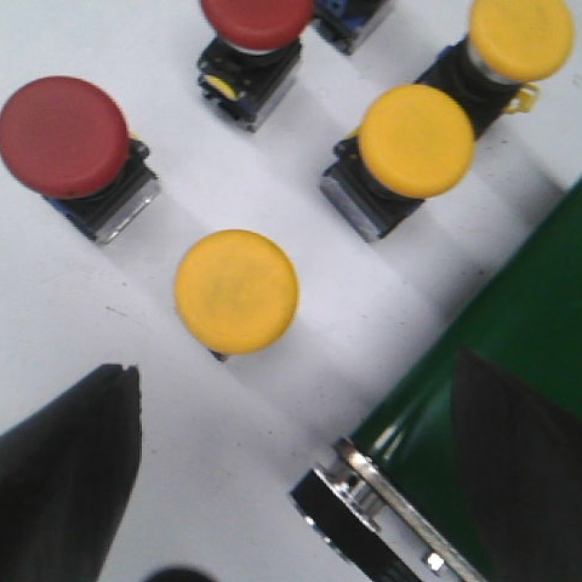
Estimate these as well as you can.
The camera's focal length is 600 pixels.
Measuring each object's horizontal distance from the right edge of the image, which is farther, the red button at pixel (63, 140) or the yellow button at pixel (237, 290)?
The red button
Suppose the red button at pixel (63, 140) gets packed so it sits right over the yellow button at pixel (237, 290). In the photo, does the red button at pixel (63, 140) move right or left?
Right
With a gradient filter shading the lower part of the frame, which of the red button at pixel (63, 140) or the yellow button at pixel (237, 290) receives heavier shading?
The yellow button
